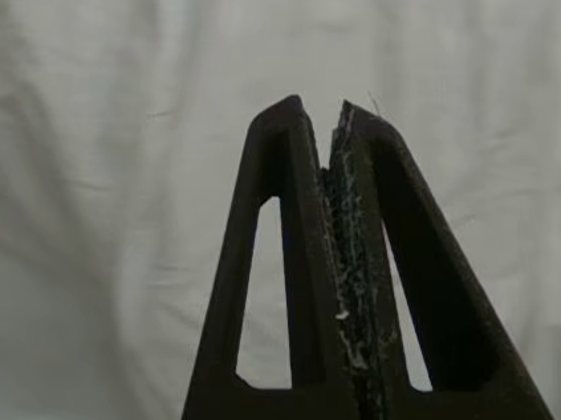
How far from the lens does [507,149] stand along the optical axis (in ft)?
0.875

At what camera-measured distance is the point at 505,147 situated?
26.7 cm

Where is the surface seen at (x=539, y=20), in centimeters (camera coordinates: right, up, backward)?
(8.0, 5.9, -26.2)

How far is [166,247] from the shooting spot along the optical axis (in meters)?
0.273

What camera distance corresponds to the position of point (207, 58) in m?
0.273

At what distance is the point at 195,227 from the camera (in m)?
0.269

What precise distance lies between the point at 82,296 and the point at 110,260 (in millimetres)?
105

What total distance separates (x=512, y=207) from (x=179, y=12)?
0.417 feet

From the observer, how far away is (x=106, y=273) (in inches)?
13.07

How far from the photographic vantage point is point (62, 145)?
1.032ft

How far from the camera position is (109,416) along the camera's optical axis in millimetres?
475

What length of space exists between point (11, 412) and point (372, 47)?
1.104ft

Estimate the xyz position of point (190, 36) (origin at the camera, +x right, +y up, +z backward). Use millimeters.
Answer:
(-30, 58, -282)

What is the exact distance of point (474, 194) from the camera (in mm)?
265

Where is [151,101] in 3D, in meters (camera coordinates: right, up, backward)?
(-0.043, 0.036, -0.284)
